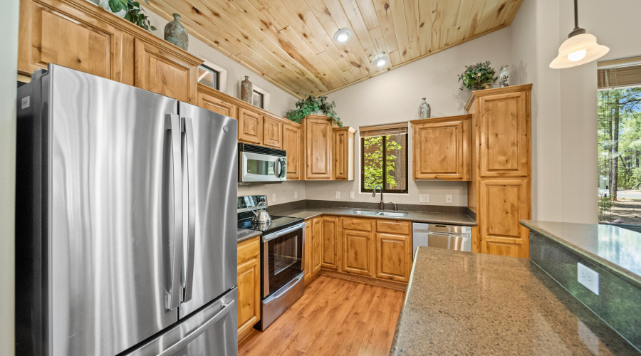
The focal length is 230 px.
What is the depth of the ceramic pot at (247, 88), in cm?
255.3
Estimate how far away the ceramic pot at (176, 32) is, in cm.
160.6
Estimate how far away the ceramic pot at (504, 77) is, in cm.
240.8
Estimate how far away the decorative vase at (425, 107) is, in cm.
310.9
